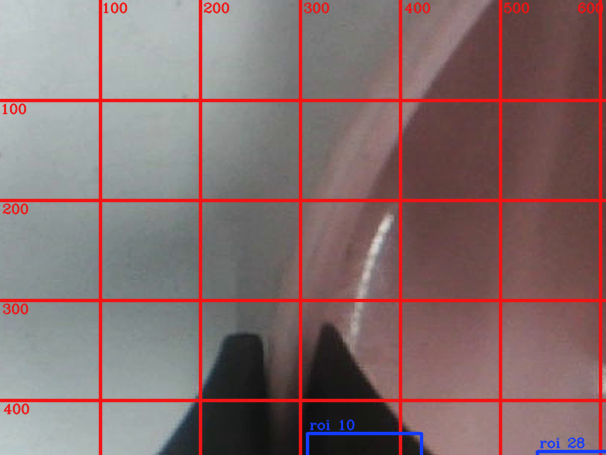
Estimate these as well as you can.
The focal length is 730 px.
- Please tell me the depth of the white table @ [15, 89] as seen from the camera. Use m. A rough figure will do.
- 0.10 m
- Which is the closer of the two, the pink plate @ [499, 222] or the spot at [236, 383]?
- the spot at [236, 383]
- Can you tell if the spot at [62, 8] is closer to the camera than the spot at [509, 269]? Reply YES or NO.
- YES
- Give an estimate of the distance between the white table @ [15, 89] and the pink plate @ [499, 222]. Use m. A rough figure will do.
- 0.08 m
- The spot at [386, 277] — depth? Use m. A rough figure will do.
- 0.12 m
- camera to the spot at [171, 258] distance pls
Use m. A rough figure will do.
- 0.12 m
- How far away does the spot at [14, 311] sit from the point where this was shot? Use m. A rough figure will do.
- 0.12 m
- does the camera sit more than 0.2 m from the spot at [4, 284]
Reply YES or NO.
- NO
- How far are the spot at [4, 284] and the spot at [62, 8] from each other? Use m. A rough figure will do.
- 0.04 m
